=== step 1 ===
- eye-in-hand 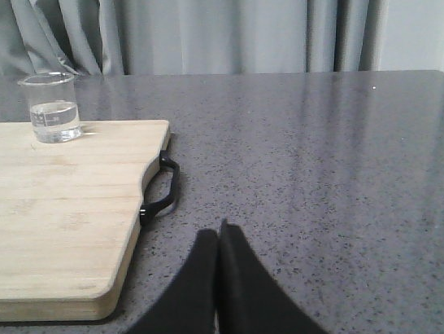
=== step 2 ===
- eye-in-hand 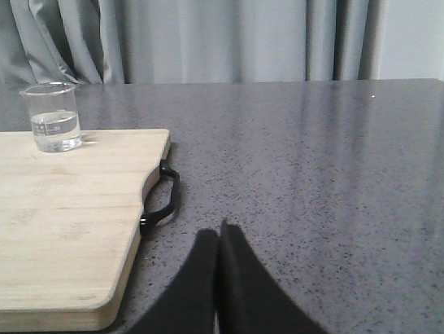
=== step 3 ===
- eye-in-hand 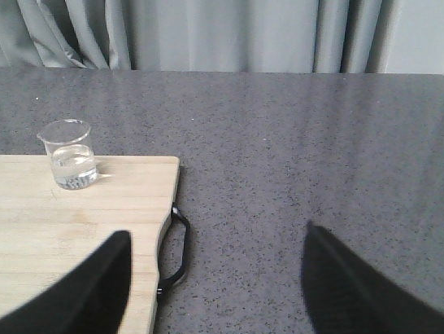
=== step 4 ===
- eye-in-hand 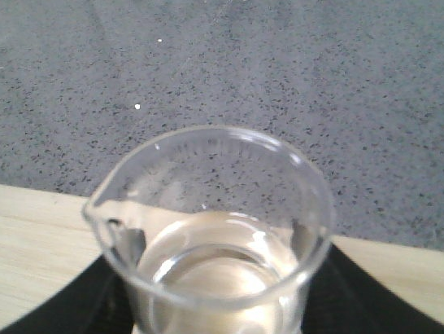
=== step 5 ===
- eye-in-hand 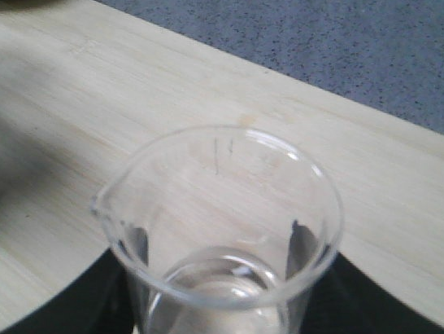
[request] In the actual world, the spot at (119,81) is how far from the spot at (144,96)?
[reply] 2.1 cm
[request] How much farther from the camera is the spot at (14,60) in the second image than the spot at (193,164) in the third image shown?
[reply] 24.2 cm
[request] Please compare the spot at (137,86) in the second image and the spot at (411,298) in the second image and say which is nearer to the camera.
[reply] the spot at (411,298) in the second image
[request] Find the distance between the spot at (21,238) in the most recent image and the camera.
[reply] 15.4 cm
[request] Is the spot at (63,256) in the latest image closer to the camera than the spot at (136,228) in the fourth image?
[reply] no
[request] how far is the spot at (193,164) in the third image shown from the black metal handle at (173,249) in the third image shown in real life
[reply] 14.3 cm
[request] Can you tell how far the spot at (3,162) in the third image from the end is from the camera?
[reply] 47.1 cm
